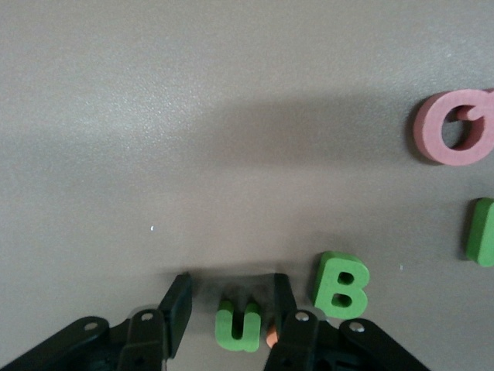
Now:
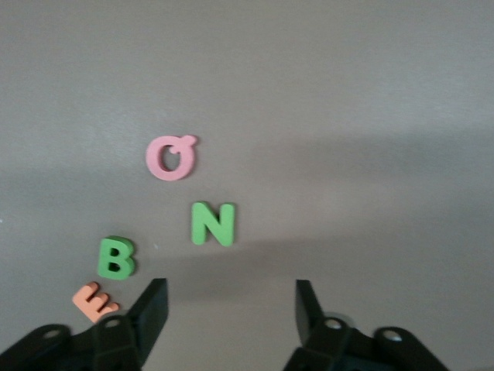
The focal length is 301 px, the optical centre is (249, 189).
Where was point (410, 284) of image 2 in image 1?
out of view
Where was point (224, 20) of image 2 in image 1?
out of view
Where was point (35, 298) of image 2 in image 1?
[198, 341]
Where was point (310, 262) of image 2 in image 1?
out of view
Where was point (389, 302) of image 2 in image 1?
out of view
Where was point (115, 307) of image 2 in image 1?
hidden
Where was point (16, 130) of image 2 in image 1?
[186, 82]
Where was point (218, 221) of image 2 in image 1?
out of view
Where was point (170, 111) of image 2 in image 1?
[461, 48]
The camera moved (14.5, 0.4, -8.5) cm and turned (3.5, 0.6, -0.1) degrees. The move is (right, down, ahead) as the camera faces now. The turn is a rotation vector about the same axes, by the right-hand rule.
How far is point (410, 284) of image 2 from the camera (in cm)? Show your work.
In image 1: out of view, so can't triangulate
Estimated depth ≈ 22.3 cm
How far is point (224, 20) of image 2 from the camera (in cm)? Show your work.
In image 1: out of view, so can't triangulate
Estimated depth ≈ 20.4 cm
